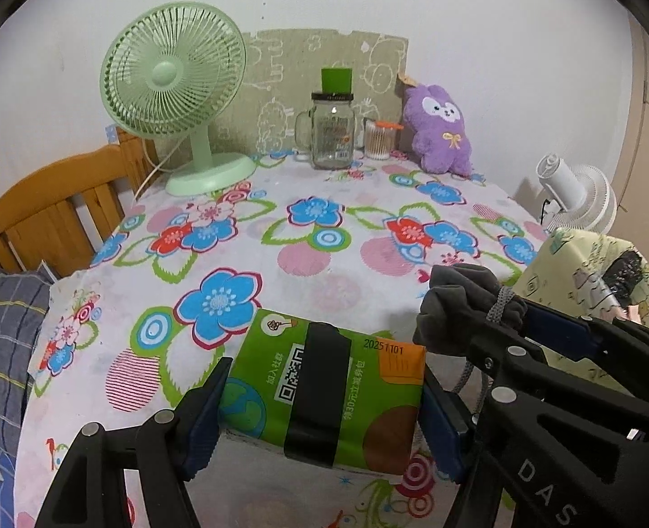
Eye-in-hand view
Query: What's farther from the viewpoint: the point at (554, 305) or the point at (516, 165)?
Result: point at (516, 165)
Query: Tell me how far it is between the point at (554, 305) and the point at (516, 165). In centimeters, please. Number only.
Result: 73.3
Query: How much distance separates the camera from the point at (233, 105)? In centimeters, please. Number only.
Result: 50.0
